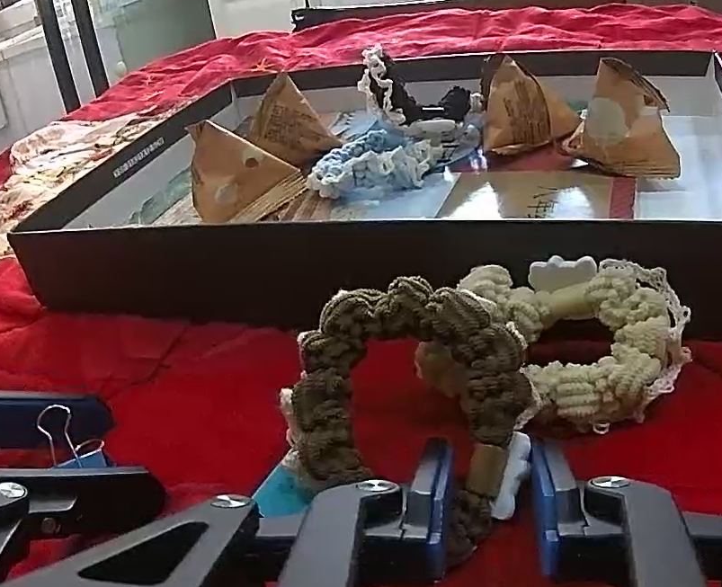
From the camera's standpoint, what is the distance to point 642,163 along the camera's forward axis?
0.27 m

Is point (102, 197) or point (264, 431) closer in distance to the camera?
point (264, 431)

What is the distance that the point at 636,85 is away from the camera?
269 mm

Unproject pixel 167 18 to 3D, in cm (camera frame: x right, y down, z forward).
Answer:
(-71.5, -94.8, 216.1)

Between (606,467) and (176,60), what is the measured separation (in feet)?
2.42

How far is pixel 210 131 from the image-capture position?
306 mm

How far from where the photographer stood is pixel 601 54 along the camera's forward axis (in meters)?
0.34

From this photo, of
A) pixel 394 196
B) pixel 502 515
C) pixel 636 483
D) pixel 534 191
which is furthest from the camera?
pixel 394 196

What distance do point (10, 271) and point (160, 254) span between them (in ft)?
0.55

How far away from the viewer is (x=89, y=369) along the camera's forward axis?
0.836 feet

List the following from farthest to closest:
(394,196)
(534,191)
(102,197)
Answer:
(102,197), (394,196), (534,191)

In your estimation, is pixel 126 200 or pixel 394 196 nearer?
pixel 394 196

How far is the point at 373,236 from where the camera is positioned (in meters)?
0.21

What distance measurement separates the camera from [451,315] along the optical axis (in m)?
0.14

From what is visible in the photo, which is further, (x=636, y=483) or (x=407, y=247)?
(x=407, y=247)

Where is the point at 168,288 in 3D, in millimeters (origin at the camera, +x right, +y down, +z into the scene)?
(-77, -2, 261)

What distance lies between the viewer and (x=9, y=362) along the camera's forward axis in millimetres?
275

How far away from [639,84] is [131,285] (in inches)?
9.27

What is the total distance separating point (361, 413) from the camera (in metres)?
0.20

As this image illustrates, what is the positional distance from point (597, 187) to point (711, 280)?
0.11 metres

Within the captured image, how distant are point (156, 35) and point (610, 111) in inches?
86.67

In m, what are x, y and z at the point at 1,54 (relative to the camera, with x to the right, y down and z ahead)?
(-1.600, -0.995, 2.464)

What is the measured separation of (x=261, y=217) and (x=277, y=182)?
0.073 feet
